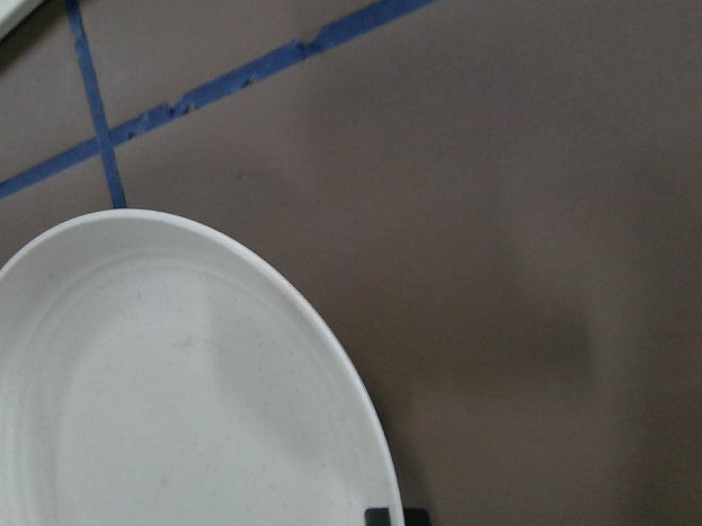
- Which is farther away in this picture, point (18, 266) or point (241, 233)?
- Point (241, 233), I'd say.
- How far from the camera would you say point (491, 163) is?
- That's 19.5 centimetres.
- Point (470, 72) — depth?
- 19.5 centimetres, roughly.
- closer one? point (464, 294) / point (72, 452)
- I'd say point (464, 294).
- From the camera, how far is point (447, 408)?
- Roughly 21.2 centimetres from the viewpoint.
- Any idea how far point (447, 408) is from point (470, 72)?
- I get 13.2 centimetres.
